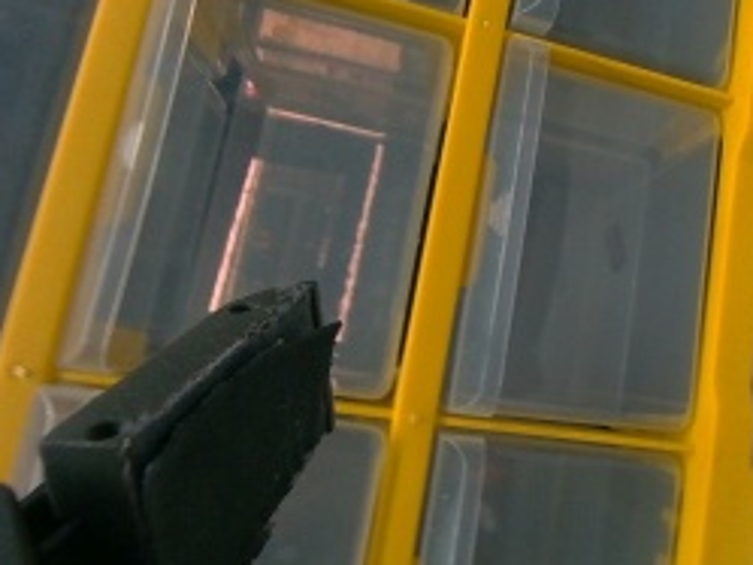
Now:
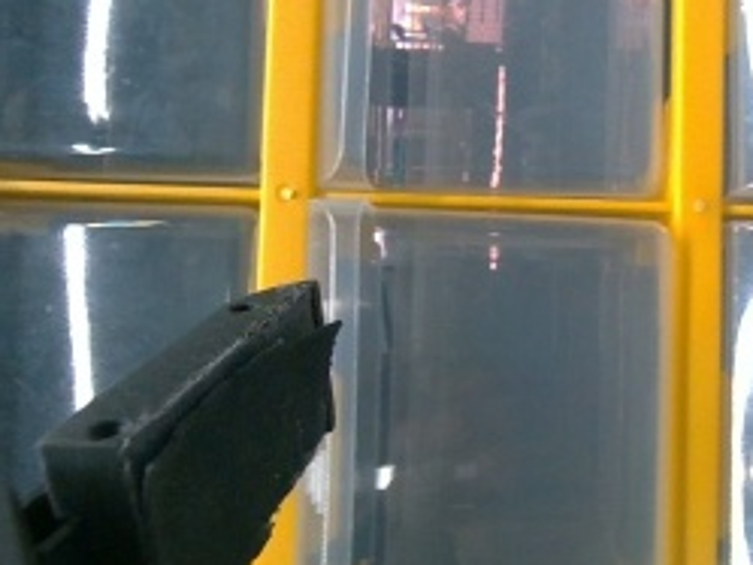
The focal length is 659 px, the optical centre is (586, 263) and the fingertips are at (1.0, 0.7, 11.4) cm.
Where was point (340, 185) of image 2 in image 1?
[77, 367]
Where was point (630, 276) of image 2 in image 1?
[343, 473]
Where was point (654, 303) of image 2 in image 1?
[362, 500]
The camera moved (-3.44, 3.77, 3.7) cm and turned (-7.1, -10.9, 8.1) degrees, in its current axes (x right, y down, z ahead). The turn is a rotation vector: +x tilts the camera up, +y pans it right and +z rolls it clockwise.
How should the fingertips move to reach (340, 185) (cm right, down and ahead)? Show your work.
Same point in image 1: (77, 367)
Lens distortion: small
Corrected for the turn = (77, 367) rotated by (7.1, 10.9, -8.1) degrees = (270, 331)
Shift in y = 331 − 185 = 146 px
Pixels from centre = 331 − 263 = 68 px
Depth = (focal length × move down − pixels from centre × move ahead) / shift = (659 × 3.77 − 68 × 3.7) / 146 = (2484.43 − 251.6) / 146 = 2232.83 / 146 = 15.3 cm
Right of the camera = (x − centre x) × depth / focal length = (340 − 586) × 15.3 / 659 = -5.7 cm
Down from the camera = (y − centre y) × depth / focal length = (185 − 263) × 15.3 / 659 = -1.8 cm
Offset = (right, down, depth) − fingertips = (-5.7, -1.8, 15.3) − (1.0, 0.7, 11.4) = (-6.7, -2.5, 3.9) cm
Would the fingertips close on that exact spot? no
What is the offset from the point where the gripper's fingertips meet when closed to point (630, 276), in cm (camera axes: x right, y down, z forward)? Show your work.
Same point in image 1: (343, 473)
Lens distortion: small
Corrected for the turn = (343, 473) rotated by (7.1, 10.9, -8.1) degrees = (506, 400)
Shift in x = 506 − 630 = -124 px
Pixels from centre = 506 − 586 = -80 px
Depth = (focal length × move right − pixels from centre × move ahead) / shift = (659 × (-3.44) − (-80) × 3.7) / (-124) = (-2266.96 − (-296)) / (-124) = -1970.96 / (-124) = 15.9 cm
Right of the camera = (x − centre x) × depth / focal length = (630 − 586) × 15.9 / 659 = 1.1 cm
Down from the camera = (y − centre y) × depth / focal length = (276 − 263) × 15.9 / 659 = 0.3 cm
Offset = (right, down, depth) − fingertips = (1.1, 0.3, 15.9) − (1.0, 0.7, 11.4) = (0.1, -0.4, 4.5) cm
Would the fingertips close on that exact spot? no
